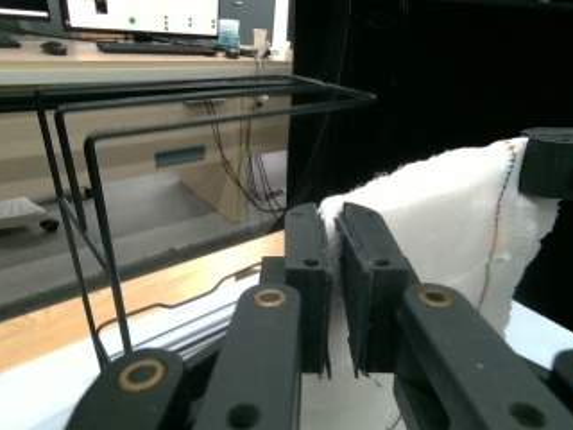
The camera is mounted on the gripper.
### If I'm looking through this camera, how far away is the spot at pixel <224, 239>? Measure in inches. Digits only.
68.7

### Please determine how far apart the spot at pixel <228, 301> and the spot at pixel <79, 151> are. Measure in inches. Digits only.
43.6

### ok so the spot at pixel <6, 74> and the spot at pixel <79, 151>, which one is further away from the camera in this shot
spot at pixel <79, 151>

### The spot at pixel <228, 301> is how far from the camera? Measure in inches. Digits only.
18.5

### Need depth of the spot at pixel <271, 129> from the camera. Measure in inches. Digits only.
69.6

